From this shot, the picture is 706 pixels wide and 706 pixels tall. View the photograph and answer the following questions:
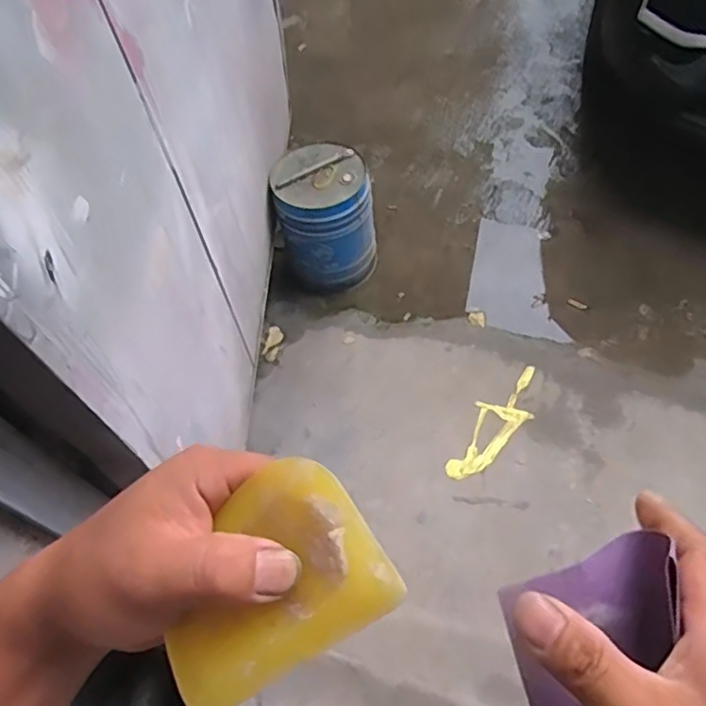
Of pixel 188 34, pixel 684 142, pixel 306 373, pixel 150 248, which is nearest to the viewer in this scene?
pixel 150 248

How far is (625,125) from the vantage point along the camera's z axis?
1988mm

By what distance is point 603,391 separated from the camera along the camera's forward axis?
5.279ft

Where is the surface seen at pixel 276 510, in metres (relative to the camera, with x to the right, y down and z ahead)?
(-0.029, 0.059, 0.235)

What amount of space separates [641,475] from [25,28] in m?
1.369

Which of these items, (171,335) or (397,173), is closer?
(171,335)

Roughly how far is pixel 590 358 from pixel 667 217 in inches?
27.63

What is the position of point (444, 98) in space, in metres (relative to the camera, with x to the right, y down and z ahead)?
(0.343, -0.958, 2.349)

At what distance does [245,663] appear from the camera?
0.228 meters

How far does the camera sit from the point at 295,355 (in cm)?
174.1

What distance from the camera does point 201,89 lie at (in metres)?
1.185

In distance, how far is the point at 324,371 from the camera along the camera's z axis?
1670 millimetres

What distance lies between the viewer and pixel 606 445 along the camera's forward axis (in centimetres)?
146.2

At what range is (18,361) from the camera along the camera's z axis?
59.3 cm

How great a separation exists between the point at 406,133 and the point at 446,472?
1326 mm

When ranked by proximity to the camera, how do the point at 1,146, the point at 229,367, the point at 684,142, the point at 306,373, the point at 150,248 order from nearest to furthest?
1. the point at 1,146
2. the point at 150,248
3. the point at 229,367
4. the point at 306,373
5. the point at 684,142

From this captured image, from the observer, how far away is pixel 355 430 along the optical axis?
5.045 ft

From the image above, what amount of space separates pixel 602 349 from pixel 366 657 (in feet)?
3.371

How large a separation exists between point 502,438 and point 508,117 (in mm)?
1294

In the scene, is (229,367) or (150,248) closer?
(150,248)

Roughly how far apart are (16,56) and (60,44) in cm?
8.9

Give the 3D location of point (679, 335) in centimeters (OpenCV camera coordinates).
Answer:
(89.5, -4.8, 171.2)

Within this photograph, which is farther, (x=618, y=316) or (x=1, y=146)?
(x=618, y=316)
